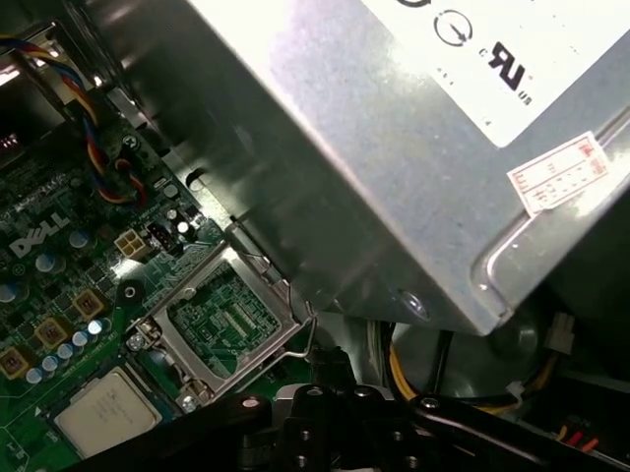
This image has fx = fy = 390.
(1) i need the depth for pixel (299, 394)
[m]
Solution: 0.115 meters
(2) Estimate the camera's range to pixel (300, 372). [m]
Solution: 0.182 meters
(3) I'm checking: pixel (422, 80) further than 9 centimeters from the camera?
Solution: nope
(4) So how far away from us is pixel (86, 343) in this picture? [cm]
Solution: 16.4 centimeters
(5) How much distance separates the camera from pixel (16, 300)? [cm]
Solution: 16.9 centimeters
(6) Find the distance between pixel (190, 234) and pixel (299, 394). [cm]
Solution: 10.0 centimeters
